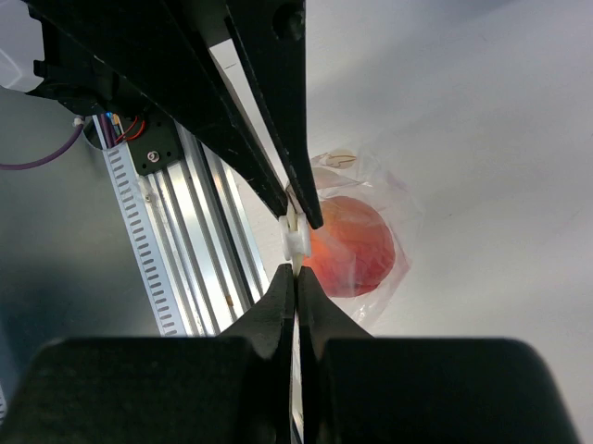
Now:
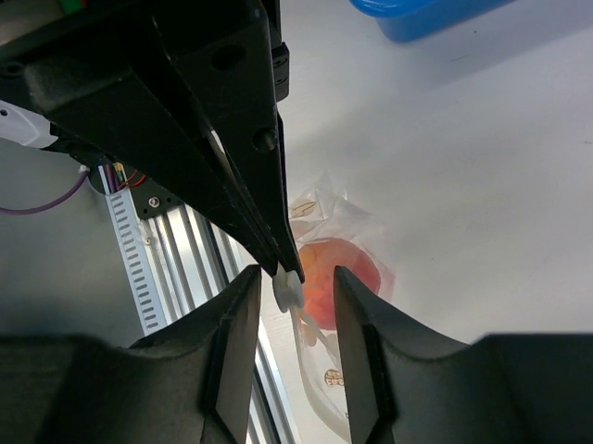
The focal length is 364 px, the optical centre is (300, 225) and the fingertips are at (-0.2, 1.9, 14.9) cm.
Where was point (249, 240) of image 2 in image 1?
[253, 172]
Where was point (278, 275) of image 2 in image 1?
[287, 216]
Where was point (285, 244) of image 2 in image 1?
[304, 176]
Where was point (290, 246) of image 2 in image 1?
[310, 179]
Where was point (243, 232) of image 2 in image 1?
[245, 161]
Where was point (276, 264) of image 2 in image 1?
[286, 203]
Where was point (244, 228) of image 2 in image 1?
[246, 156]
